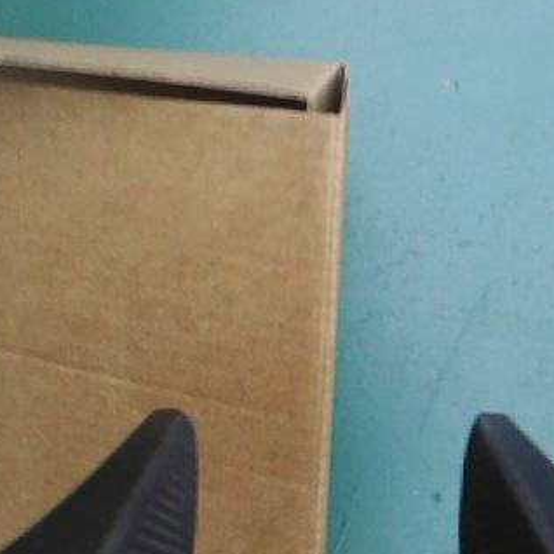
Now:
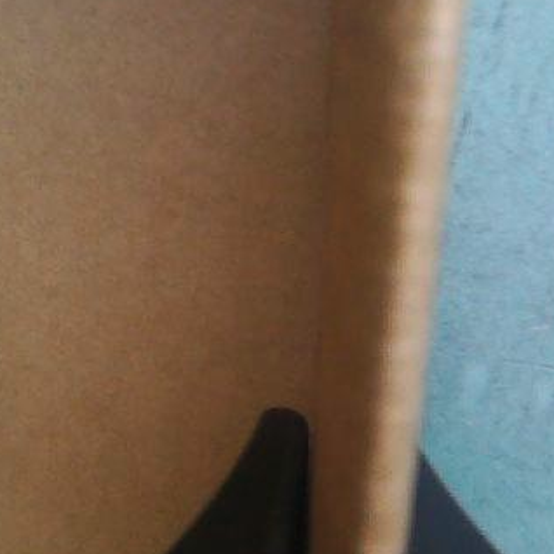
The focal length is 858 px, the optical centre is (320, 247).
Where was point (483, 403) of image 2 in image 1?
out of view
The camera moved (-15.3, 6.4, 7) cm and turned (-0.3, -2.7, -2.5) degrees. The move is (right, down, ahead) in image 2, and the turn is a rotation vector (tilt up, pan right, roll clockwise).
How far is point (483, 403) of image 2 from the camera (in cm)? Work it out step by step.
In image 1: out of view, so can't triangulate
Depth ~ 26.5 cm
